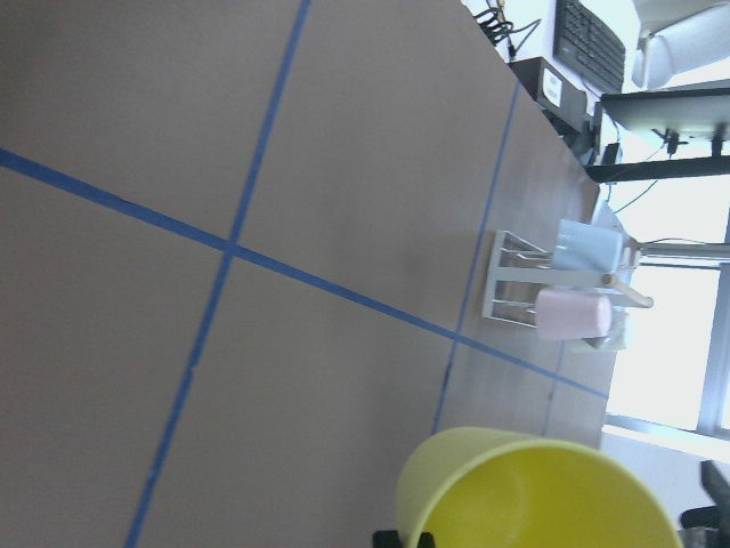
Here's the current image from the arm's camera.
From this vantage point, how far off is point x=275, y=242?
It's roughly 48.2 cm from the lens.
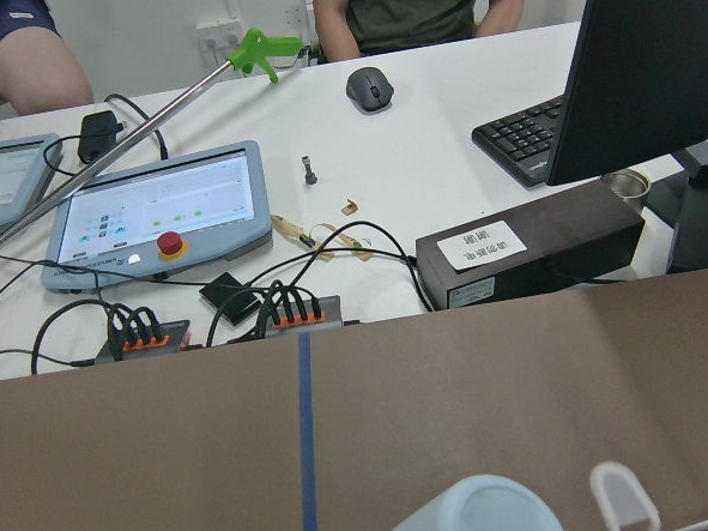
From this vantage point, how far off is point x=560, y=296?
It's roughly 48.1 cm from the lens.
